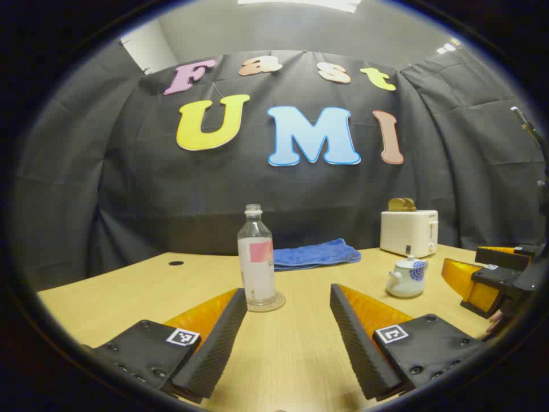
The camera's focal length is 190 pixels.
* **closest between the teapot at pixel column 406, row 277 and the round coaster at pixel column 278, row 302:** The teapot.
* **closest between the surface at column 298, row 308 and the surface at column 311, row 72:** The surface at column 298, row 308.
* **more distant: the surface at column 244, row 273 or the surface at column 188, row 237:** The surface at column 188, row 237.
